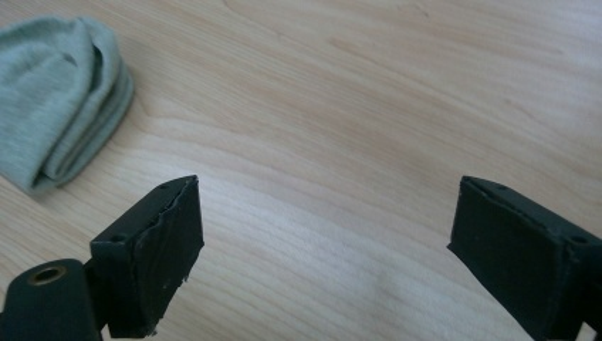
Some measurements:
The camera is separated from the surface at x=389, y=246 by 14.7 cm.
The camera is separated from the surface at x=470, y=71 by 19.7 cm.
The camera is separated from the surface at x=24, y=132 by 14.8 cm.
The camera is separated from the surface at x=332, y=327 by 13.1 cm.
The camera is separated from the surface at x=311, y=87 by 19.2 cm.
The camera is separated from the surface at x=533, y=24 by 21.7 cm.
